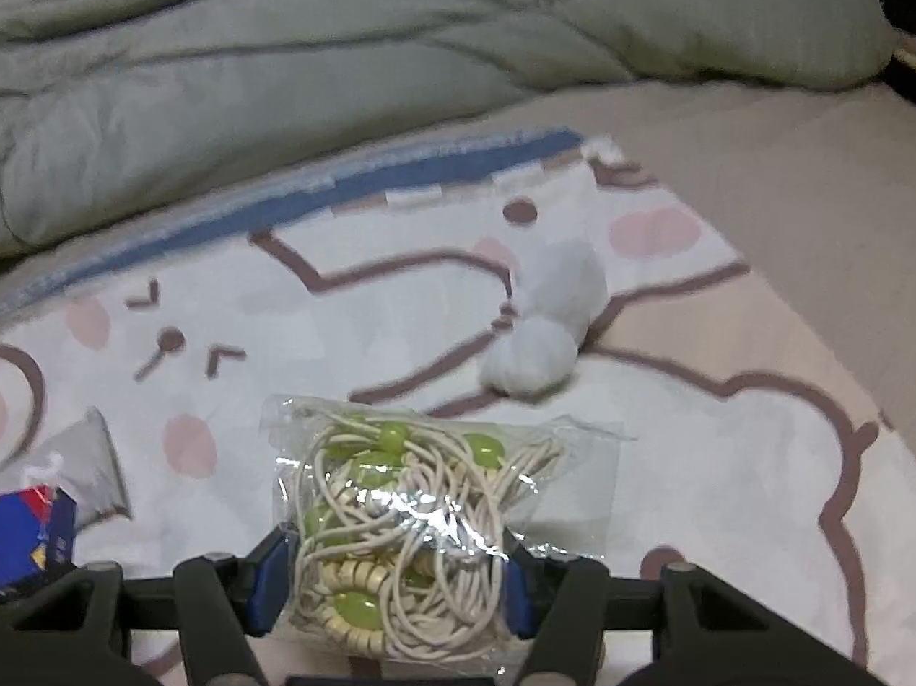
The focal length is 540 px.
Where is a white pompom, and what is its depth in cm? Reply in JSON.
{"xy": [529, 361], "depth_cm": 23.9}
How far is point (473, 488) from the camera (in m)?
0.131
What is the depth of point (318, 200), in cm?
38.2
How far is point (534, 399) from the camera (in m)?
0.253
